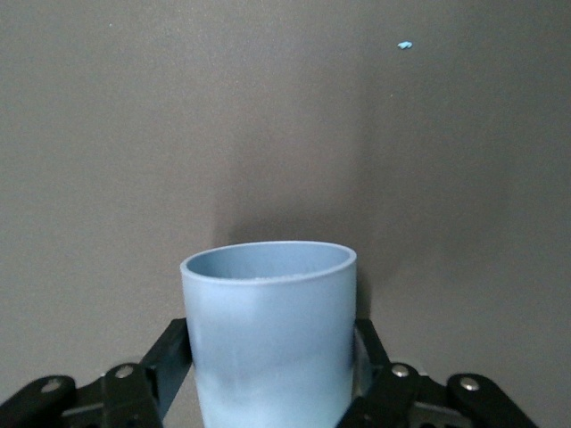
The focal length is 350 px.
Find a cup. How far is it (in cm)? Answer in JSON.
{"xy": [270, 305], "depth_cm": 12.4}
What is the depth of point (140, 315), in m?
0.195
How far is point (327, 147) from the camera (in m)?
0.192
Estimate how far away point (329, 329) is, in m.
0.135
